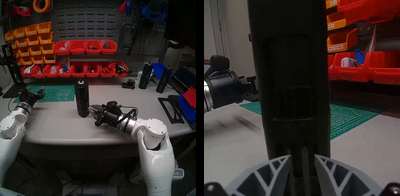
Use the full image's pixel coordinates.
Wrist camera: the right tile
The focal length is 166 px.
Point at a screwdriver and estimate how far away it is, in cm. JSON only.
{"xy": [290, 61], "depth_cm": 10.8}
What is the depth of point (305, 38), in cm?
10.2
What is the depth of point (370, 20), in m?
0.457
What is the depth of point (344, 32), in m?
0.586
